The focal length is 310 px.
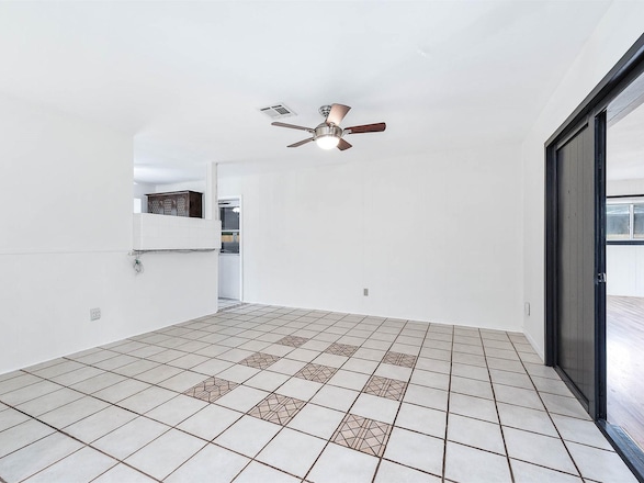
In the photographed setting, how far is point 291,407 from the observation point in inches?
82.7

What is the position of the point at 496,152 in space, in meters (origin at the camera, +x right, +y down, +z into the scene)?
(2.26, -1.16, 4.15)

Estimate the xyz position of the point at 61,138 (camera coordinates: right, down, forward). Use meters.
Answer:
(-2.55, -1.00, 2.99)

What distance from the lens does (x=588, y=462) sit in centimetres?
163

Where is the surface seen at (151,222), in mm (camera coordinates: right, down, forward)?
(-2095, -234, 3785)

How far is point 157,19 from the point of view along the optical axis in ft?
5.70

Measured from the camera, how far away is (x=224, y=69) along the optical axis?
227cm

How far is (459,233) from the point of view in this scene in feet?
14.3

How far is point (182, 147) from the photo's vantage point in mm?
4122

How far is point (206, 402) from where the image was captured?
2.15 meters

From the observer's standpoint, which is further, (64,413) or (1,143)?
(1,143)

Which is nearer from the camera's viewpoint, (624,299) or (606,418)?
(606,418)

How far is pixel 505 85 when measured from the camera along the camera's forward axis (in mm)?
2541

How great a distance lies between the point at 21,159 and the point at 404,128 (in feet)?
12.2

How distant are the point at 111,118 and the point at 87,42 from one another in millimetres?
1355

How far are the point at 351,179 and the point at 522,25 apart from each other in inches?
128

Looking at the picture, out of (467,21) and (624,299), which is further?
(624,299)

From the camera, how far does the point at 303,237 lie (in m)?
5.38

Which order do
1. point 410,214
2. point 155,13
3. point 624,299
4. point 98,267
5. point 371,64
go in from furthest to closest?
point 624,299
point 410,214
point 98,267
point 371,64
point 155,13

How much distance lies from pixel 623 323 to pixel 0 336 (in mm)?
6976

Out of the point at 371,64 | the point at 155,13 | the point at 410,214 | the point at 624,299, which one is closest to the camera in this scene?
the point at 155,13

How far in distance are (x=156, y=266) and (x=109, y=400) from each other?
6.84 feet

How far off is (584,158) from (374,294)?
3.15 metres
